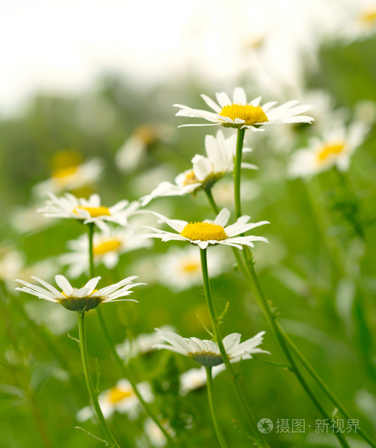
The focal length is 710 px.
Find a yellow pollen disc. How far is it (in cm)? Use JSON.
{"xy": [245, 113], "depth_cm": 24.9}
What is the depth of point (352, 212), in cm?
33.7
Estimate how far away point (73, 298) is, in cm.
22.5
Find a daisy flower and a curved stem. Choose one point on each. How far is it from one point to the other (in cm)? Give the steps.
Daisy flower: pixel (246, 112), depth ≈ 24.9 cm
Curved stem: pixel (112, 348), depth ≈ 25.6 cm
Gap in the image plane ≈ 9.6 cm
Depth gap = 25.6 − 24.9 = 0.7 cm
Total distance = √(gap in the image plane² + depth gap²) = √(9.6² + 0.7²) = 9.6 cm
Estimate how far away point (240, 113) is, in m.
0.248
